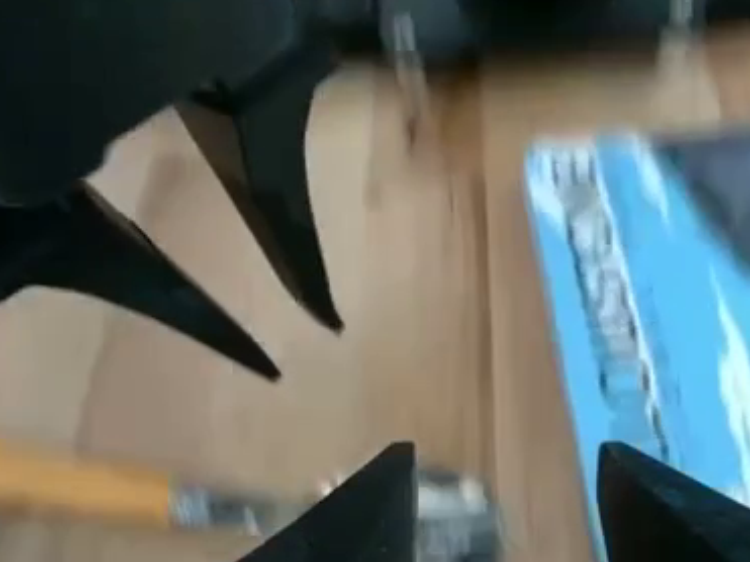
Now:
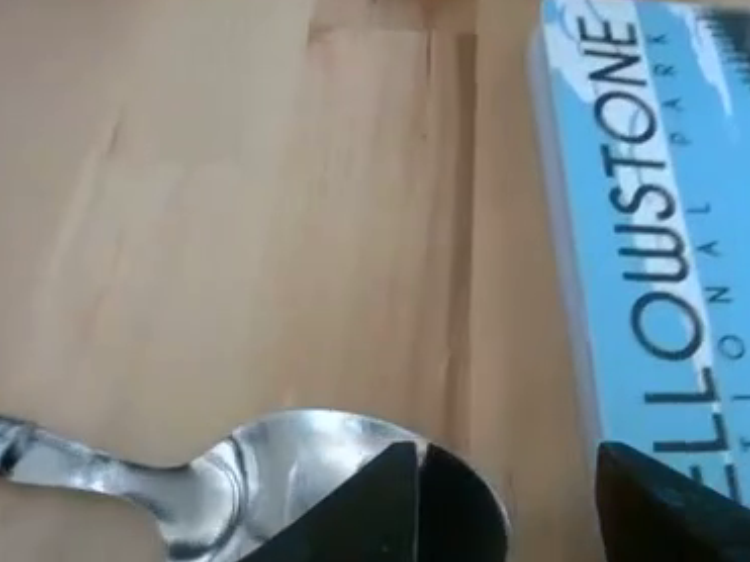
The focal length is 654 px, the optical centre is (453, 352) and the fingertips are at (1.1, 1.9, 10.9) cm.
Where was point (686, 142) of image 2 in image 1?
[634, 244]
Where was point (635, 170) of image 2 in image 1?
[598, 272]
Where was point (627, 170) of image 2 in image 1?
[593, 273]
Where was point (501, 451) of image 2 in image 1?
[520, 482]
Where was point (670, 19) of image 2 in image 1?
[620, 154]
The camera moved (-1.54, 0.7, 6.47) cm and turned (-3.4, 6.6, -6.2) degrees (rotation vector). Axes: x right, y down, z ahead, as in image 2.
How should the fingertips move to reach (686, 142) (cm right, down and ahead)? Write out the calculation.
Match in image 1: (634, 244)
Lens distortion: small
Corrected for the turn = (634, 244) rotated by (3.4, -6.6, 6.2) degrees = (569, 223)
Disparity in x = 569 - 686 = -117 px
Pixels from centre = 569 - 453 = 116 px
Depth = (focal length * move right - pixels from centre * move ahead) / disparity = (654 * (-1.54) - 116 * 6.47) / (-117) = (-1007.16 - 750.52) / (-117) = -1757.68 / (-117) = 15.0 cm
Right of the camera = (x - centre x) * depth / focal length = (686 - 453) * 15.0 / 654 = 5.3 cm
Down from the camera = (y - centre y) * depth / focal length = (142 - 352) * 15.0 / 654 = -4.8 cm
From the fingertips = (right, down, depth) - fingertips = (5.3, -4.8, 15.0) - (1.1, 1.9, 10.9) = (4.2, -6.7, 4.1) cm
Between the fingers? no
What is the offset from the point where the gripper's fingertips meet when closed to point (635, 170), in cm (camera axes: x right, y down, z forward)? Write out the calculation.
Match in image 1: (598, 272)
Lens distortion: small
Corrected for the turn = (598, 272) rotated by (3.4, -6.6, 6.2) degrees = (531, 246)
Disparity in x = 531 - 635 = -104 px
Pixels from centre = 531 - 453 = 78 px
Depth = (focal length * move right - pixels from centre * move ahead) / disparity = (654 * (-1.54) - 78 * 6.47) / (-104) = (-1007.16 - 504.66) / (-104) = -1511.82 / (-104) = 14.5 cm
Right of the camera = (x - centre x) * depth / focal length = (635 - 453) * 14.5 / 654 = 4.0 cm
Down from the camera = (y - centre y) * depth / focal length = (170 - 352) * 14.5 / 654 = -4.0 cm
From the fingertips = (right, down, depth) - fingertips = (4.0, -4.0, 14.5) - (1.1, 1.9, 10.9) = (2.9, -5.9, 3.6) cm
Between the fingers? no
